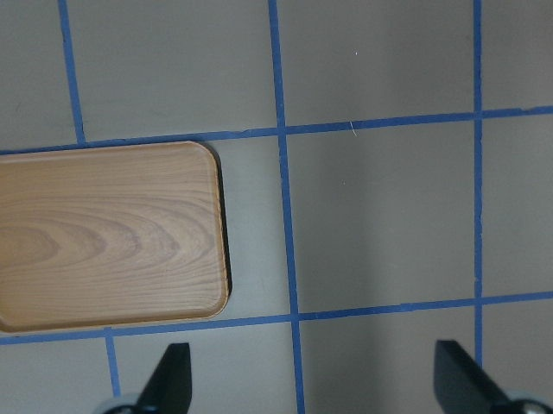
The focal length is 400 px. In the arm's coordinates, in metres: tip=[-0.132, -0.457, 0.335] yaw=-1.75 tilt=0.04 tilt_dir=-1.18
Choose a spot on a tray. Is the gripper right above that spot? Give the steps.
Tray: at (112, 239)
Spot straight below the gripper: (282, 228)
Offset right in the image ≈ -0.214 m
Offset up in the image ≈ -0.008 m
Image right, in the arm's axes = (cos(yaw), sin(yaw)) = (cos(-1.75), sin(-1.75)) = (-0.178, -0.984)
Image up, in the arm's axes = (-sin(yaw), cos(yaw)) = (0.984, -0.178)
Move = offset right × image right + offset up × image up = -0.214 × (-0.178, -0.984) + (-0.008) × (0.984, -0.178) = (0.030, 0.212) m
Target = tip + move = (-0.132, -0.457) + (0.030, 0.212) = (-0.102, -0.245) m
Distance to move = √(0.030² + 0.212²) = 0.214 m
Lined up (within 0.02 m)? 0.214 ≥ 0.02, so no
